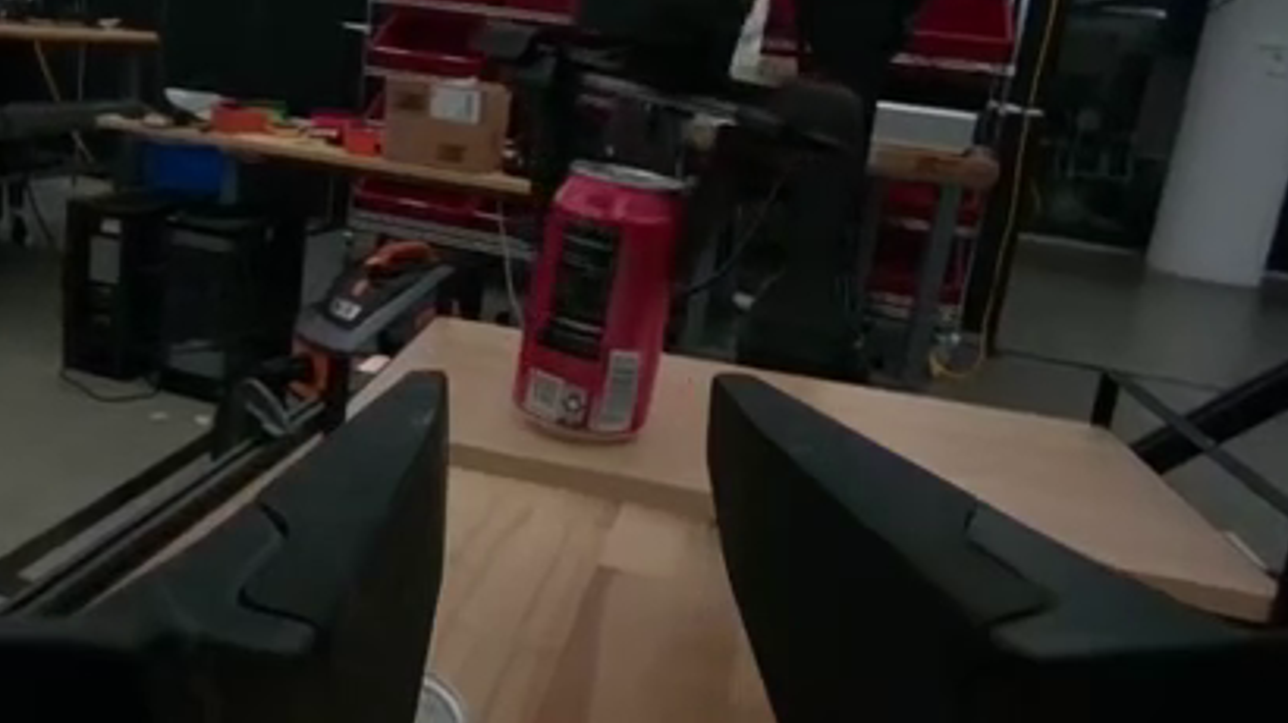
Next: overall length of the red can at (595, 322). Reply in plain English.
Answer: My estimate is 12.7 centimeters.
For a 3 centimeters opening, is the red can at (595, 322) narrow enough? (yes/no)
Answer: No.
